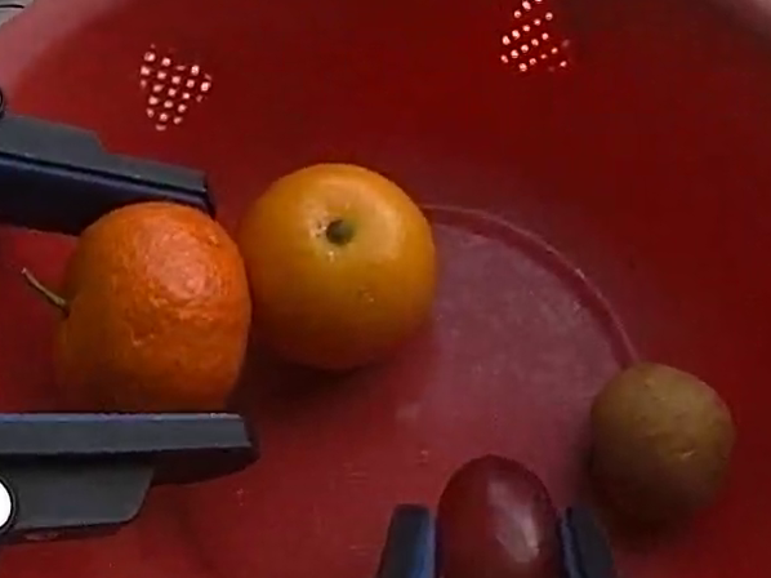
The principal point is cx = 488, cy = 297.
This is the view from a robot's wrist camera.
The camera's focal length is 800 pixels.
From the gripper camera's point of view, where exactly is the brown fuzzy kiwi? Please answer with x, y, z in millimetres using the axes x right, y up, z forward. Answer: (30, -20, 135)
